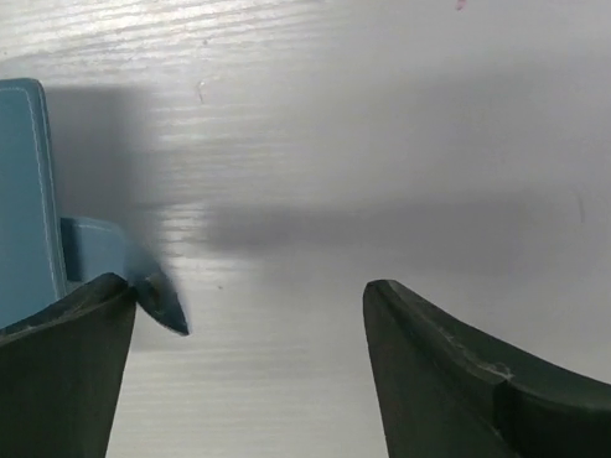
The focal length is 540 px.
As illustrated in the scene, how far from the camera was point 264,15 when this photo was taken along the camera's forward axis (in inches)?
7.21

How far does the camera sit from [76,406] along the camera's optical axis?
9.7cm

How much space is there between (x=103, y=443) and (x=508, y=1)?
179 millimetres

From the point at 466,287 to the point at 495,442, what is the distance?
14.5 centimetres

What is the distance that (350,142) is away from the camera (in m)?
0.20

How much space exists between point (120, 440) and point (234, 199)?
12.4 centimetres

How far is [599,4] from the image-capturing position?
0.596ft

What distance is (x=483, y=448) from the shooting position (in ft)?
0.24

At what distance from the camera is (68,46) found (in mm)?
186

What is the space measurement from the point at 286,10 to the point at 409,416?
0.14 meters

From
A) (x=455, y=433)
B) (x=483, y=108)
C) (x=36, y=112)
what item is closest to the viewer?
(x=455, y=433)

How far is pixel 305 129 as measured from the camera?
0.637 ft

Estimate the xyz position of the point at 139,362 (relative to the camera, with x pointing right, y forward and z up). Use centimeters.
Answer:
(-7.1, 22.3, -5.7)

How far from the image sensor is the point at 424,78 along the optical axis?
0.19m

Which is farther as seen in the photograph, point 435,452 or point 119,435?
point 119,435

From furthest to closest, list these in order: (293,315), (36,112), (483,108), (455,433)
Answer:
(293,315), (483,108), (36,112), (455,433)

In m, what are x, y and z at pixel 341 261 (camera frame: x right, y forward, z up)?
(0.013, 0.208, -0.013)

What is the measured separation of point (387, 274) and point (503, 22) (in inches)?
3.81

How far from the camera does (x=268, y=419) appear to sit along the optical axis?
0.23m

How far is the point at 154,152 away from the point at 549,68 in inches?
5.59

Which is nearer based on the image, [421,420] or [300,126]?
[421,420]

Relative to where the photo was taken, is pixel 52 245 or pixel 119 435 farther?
pixel 119 435

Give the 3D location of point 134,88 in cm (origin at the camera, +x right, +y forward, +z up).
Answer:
(-6.3, 19.0, 5.2)
